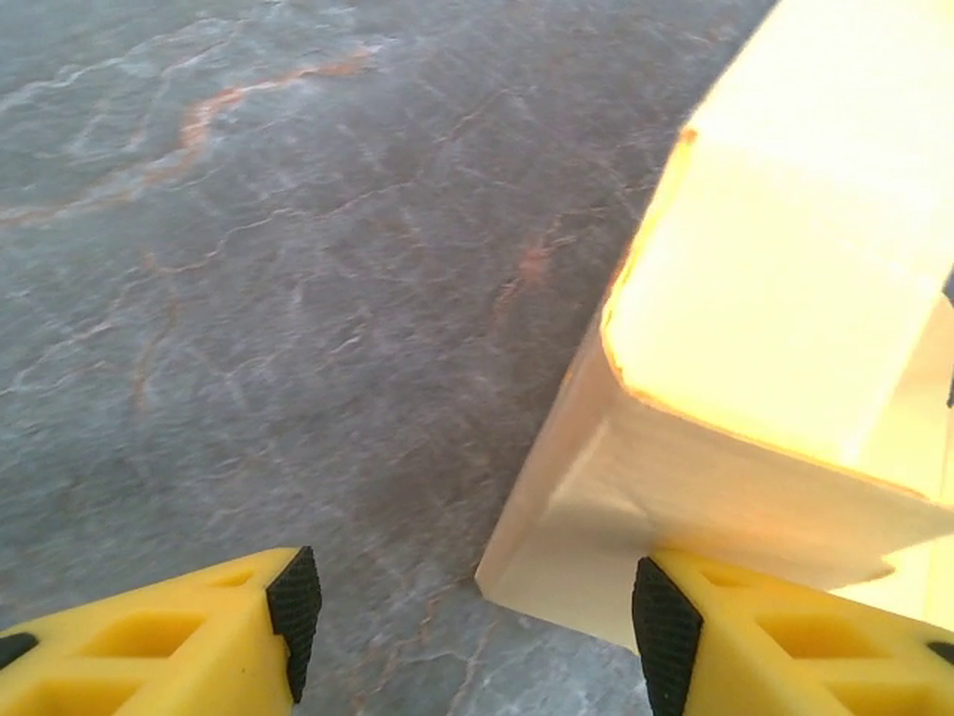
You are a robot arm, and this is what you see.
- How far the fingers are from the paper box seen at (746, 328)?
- I estimate 2.2 inches.
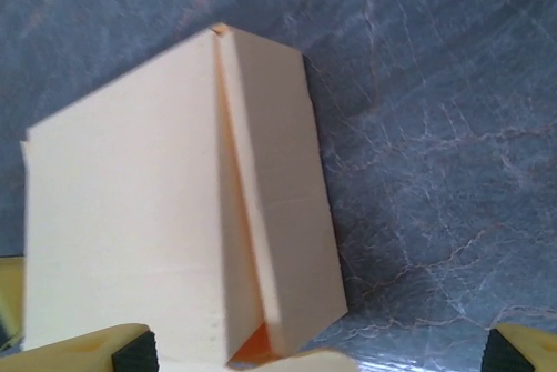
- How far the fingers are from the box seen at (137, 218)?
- I estimate 3.4 inches.
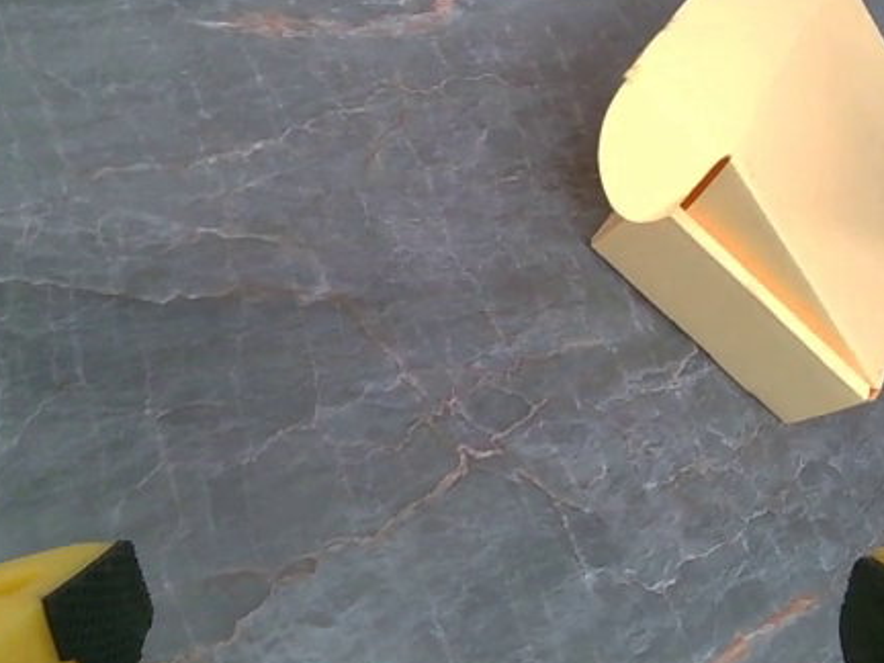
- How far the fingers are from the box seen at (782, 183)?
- I estimate 8.0 inches.
